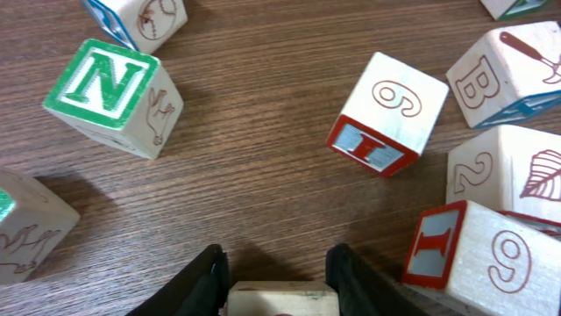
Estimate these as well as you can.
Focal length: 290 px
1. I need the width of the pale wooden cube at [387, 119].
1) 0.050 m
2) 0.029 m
2
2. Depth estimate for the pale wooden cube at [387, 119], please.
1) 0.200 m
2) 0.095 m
2
